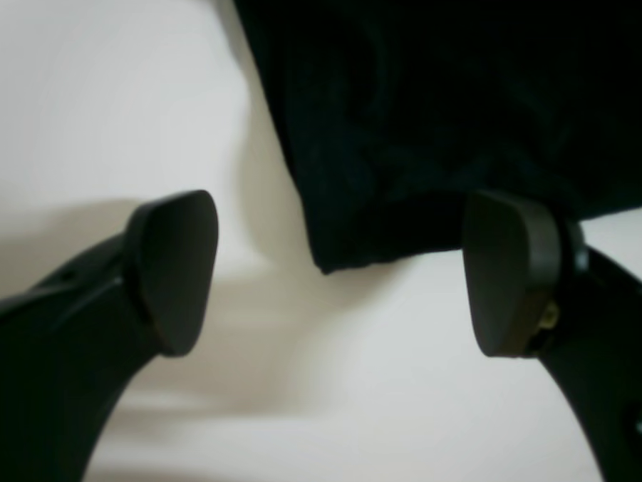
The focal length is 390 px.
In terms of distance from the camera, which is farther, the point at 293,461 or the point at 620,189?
the point at 293,461

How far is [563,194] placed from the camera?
12.0 centimetres

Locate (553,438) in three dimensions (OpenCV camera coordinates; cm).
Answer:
(8.8, 7.5, 14.0)

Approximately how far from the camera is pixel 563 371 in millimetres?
70

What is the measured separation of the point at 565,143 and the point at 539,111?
1.3 centimetres

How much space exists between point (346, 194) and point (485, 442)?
0.362 feet

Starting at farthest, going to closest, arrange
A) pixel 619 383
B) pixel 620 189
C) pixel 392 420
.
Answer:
1. pixel 392 420
2. pixel 620 189
3. pixel 619 383

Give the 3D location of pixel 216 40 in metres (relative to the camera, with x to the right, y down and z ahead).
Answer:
(-0.035, -0.067, 0.133)

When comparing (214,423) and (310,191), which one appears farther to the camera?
(214,423)

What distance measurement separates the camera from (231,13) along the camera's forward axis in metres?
0.130

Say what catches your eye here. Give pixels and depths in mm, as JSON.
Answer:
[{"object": "t-shirt", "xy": [492, 85], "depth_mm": 117}]

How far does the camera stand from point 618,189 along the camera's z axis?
116 millimetres

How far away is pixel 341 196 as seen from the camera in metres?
0.129

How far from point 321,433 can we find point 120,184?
12.7 centimetres

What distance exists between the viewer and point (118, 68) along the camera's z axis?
144 millimetres

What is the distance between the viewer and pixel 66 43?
5.77 inches

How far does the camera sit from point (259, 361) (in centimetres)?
15.9

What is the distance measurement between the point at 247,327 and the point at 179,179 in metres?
0.062
